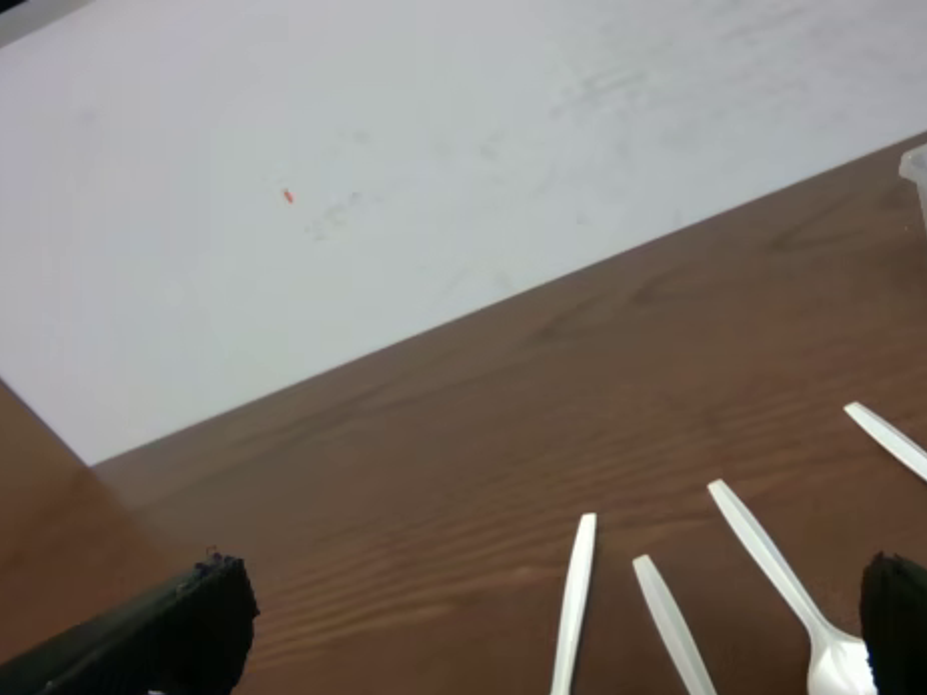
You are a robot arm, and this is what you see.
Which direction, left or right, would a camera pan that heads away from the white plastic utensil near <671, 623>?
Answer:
left
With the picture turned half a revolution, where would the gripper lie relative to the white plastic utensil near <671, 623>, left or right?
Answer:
right
